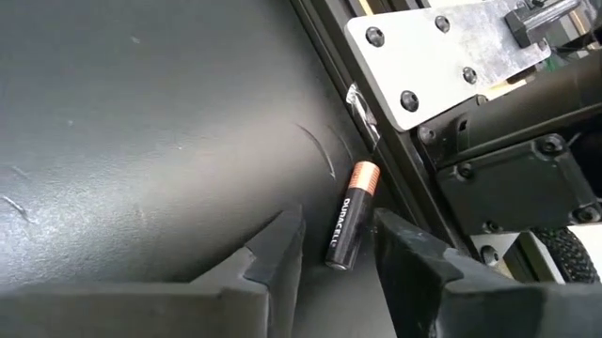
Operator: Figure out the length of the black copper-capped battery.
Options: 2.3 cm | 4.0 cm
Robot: 4.0 cm
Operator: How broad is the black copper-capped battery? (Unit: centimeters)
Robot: 1.0 cm.
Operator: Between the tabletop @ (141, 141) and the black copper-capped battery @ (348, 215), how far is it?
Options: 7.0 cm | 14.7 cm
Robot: 7.0 cm
